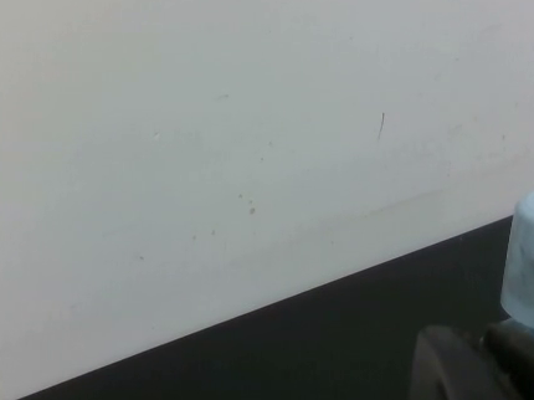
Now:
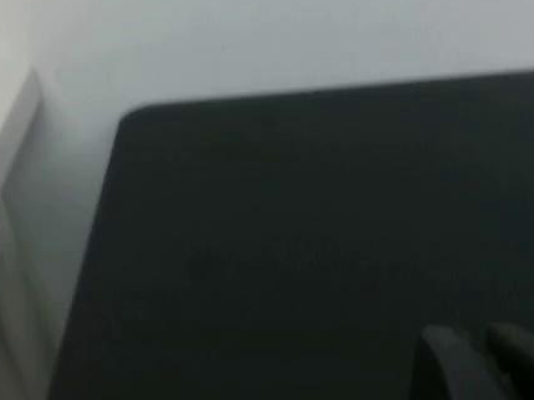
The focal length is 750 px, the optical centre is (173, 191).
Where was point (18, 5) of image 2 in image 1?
out of view
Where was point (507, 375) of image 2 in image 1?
on the gripper
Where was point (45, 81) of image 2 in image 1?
out of view
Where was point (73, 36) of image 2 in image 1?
out of view
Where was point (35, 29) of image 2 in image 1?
out of view
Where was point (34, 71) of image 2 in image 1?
out of view
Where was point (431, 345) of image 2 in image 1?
on the gripper
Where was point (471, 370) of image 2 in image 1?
on the gripper
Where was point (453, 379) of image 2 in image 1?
on the gripper
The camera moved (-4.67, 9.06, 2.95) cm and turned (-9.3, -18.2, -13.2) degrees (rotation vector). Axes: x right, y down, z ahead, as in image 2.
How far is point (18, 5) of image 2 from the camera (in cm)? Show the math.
Same point in image 1: out of view, so can't triangulate
Estimated depth ≈ 55.7 cm
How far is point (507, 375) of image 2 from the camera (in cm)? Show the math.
Same point in image 1: it moves with the camera, so can't triangulate
Estimated depth ≈ 9.7 cm
